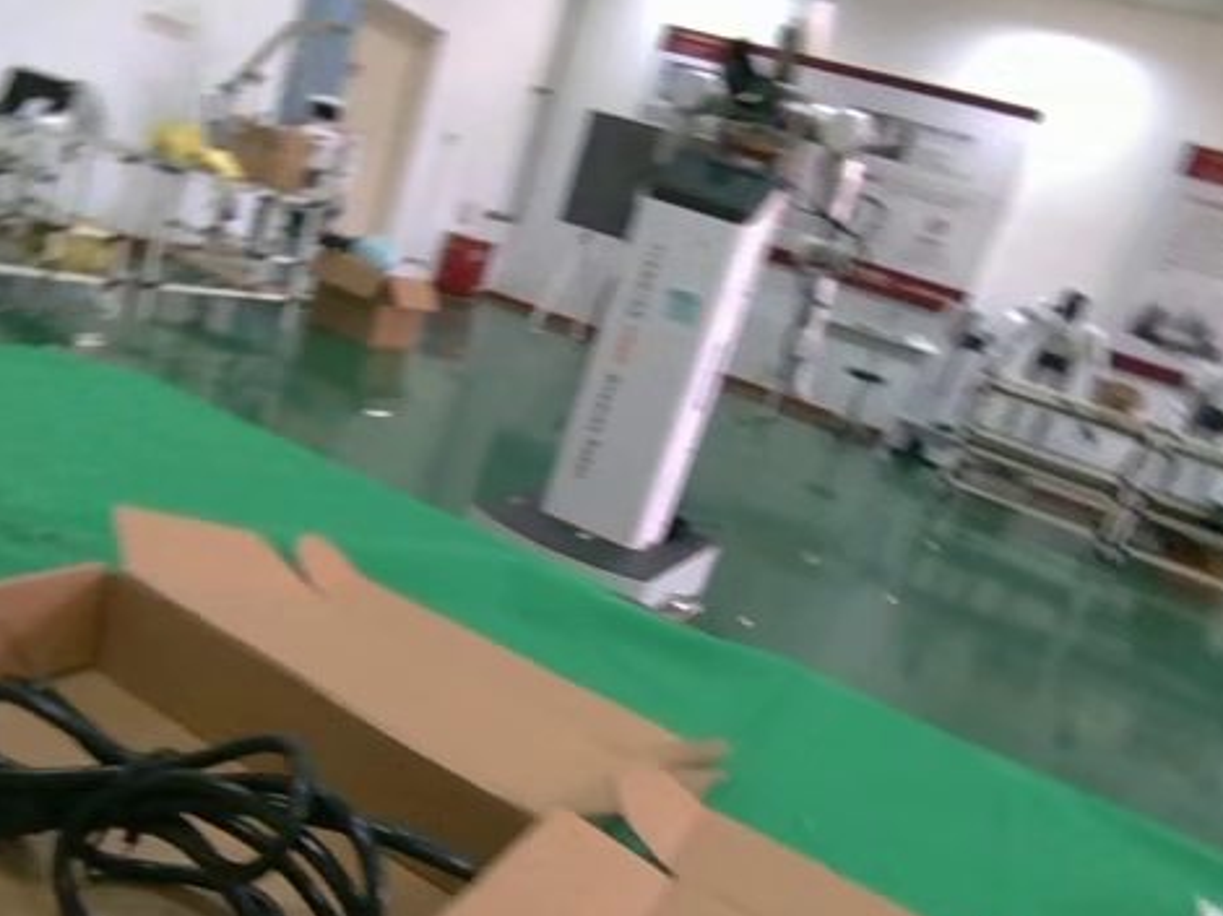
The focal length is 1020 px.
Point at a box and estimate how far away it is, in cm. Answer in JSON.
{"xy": [368, 305], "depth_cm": 538.8}
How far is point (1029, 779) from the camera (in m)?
0.681
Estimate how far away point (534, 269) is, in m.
6.952
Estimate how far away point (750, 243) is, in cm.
240.8
